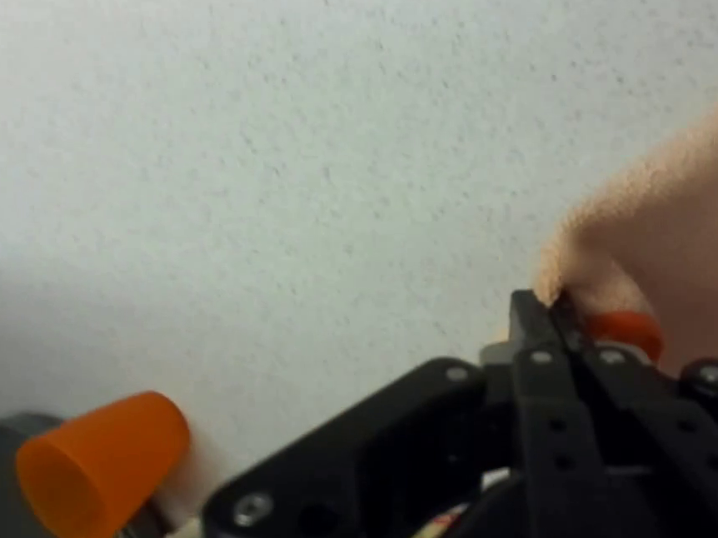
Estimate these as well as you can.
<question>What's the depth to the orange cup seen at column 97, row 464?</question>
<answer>35.5 centimetres</answer>
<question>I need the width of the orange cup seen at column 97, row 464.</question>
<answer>6.9 centimetres</answer>
